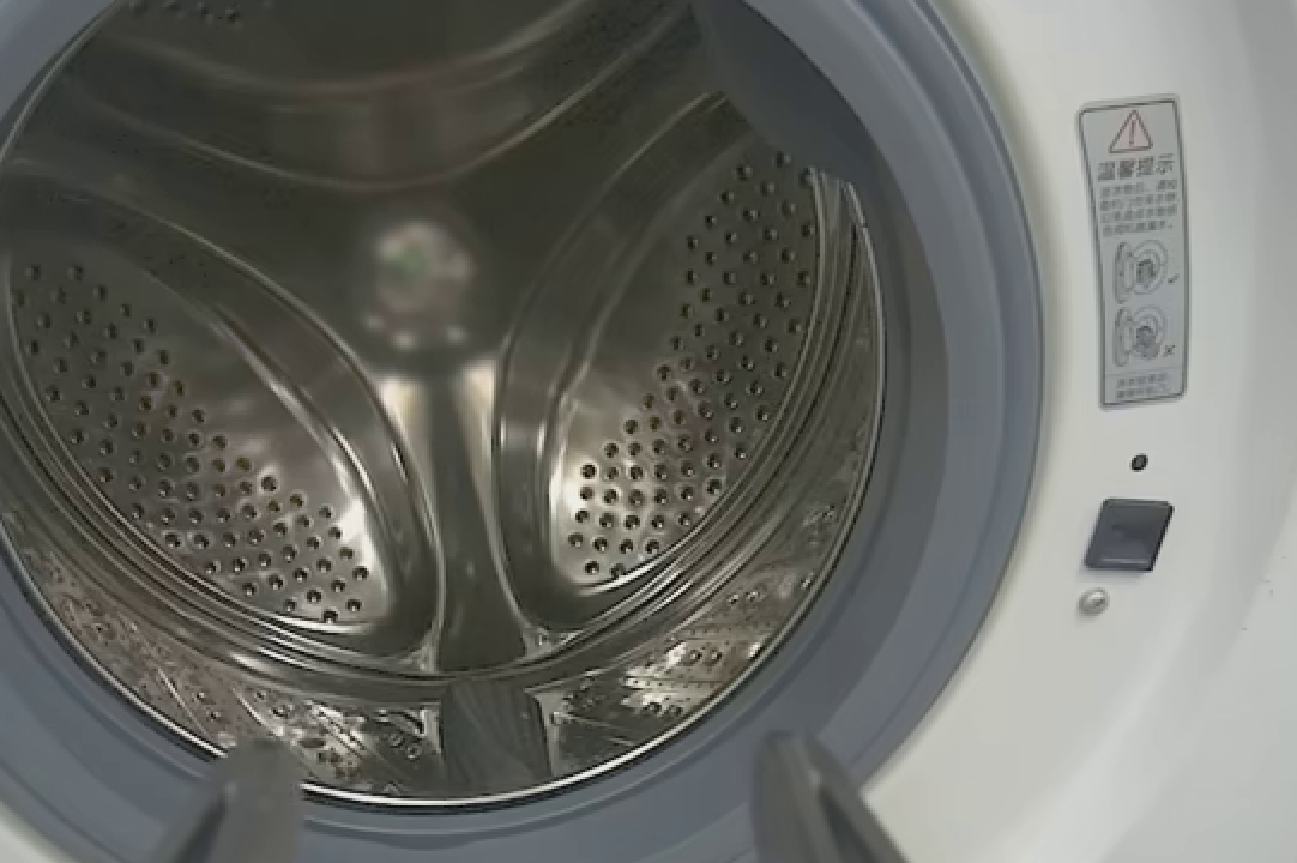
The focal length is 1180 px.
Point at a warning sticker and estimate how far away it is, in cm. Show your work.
Location: (1132, 133)
Edge pixels: (1128, 101), (1152, 402)
Size in pixels = sqrt((1152 - 1128)**2 + (402 - 101)**2) = 302 px
Physical size ~ 8.0 cm
Distance = focal length * physical size / size in pixels = 1180 * 8.0 / 302 = 31.3 cm
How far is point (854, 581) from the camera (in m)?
0.366
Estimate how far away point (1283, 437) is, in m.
0.318
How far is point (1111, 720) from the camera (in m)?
0.368
